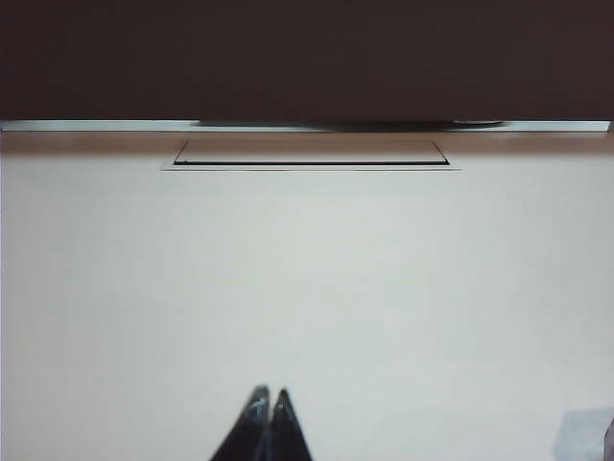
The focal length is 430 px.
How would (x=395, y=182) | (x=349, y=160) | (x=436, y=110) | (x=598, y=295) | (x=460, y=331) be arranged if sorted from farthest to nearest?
(x=436, y=110)
(x=349, y=160)
(x=395, y=182)
(x=598, y=295)
(x=460, y=331)

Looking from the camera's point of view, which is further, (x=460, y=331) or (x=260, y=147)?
(x=260, y=147)

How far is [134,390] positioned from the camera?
0.29 meters

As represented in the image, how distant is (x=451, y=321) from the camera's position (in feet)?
1.12

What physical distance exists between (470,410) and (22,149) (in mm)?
705

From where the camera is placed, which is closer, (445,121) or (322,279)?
(322,279)

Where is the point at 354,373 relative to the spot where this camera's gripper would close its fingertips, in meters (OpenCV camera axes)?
(0.036, 0.058, 0.201)

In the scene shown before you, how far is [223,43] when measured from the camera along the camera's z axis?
25.32 inches

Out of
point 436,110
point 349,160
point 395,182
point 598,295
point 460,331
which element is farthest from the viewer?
point 436,110

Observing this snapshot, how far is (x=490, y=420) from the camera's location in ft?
0.87

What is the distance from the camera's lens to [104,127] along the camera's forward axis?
2.332 feet

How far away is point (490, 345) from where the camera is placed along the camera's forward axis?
0.32 meters

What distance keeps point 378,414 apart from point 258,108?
21.42 inches

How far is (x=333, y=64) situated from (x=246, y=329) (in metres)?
0.47

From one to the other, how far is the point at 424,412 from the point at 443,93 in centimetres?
55.4

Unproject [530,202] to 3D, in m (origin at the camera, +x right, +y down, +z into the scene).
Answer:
(0.255, -0.035, 0.520)

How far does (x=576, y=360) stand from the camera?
0.31m

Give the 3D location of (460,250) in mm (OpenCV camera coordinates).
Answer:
(143, 18, 428)

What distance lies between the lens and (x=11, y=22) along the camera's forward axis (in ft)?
2.03

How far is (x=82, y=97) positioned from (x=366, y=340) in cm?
61.2

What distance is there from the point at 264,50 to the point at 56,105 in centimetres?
34.2

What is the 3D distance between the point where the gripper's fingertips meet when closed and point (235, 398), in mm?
202

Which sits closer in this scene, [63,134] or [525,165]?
[525,165]

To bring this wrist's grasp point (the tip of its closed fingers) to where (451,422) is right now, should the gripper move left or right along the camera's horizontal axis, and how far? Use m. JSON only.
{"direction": "right", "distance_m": 0.092}

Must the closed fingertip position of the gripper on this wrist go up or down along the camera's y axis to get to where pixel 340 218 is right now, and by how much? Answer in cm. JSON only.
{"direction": "up", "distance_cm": 5.3}

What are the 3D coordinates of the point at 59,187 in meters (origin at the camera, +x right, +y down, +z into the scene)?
(-0.318, -0.055, 0.545)

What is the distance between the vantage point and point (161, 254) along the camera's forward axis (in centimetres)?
42.1
